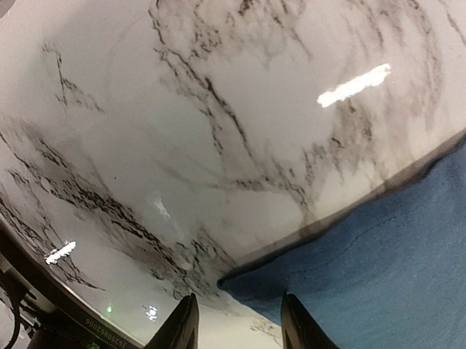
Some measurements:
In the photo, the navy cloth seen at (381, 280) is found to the right of the gripper.
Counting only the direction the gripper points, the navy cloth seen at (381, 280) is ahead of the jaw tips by 6 millimetres.
